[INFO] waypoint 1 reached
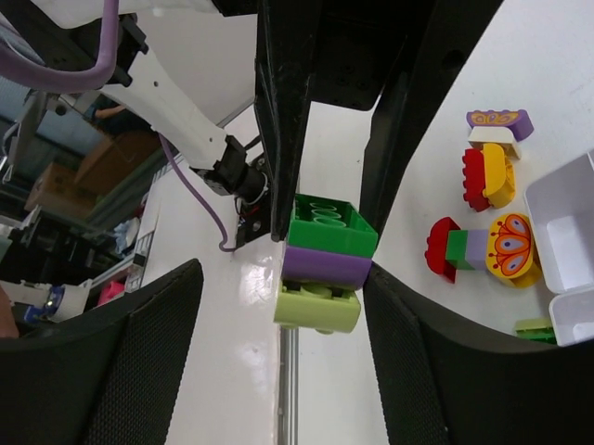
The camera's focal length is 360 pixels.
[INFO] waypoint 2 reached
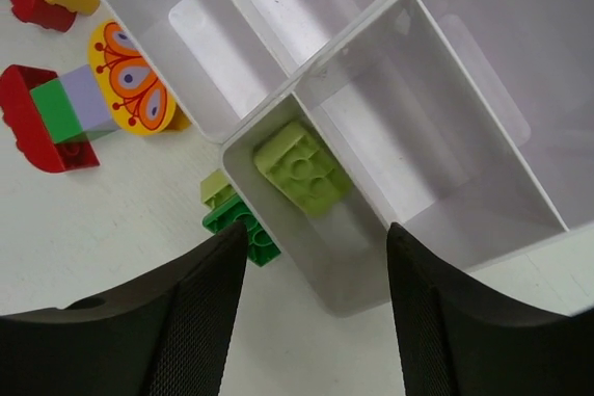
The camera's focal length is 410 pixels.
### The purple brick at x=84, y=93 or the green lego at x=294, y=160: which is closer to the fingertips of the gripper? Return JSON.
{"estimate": "green lego"}

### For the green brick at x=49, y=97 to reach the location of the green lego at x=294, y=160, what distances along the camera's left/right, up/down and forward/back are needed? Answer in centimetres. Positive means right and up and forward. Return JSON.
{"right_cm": 13, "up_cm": -3, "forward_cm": 0}

